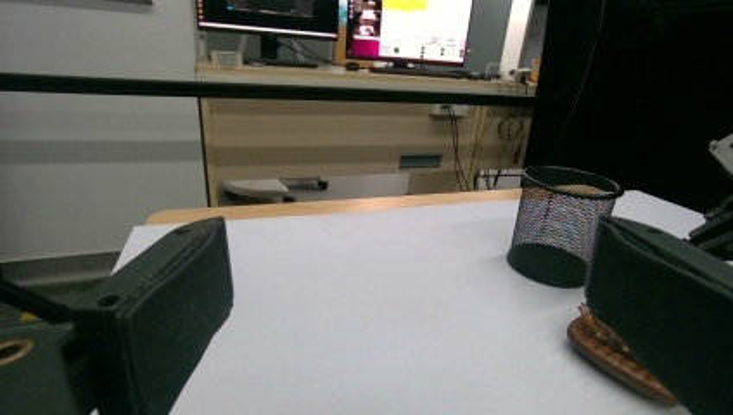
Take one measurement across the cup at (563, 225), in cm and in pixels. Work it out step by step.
Real span: about 12.4 cm
Edges: (552, 286), (574, 170)
Span in pixels = sqrt((574 - 552)^2 + (286 - 170)^2) = 118 px
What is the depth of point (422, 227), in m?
0.472
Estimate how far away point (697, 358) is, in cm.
6.5
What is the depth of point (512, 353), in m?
0.271
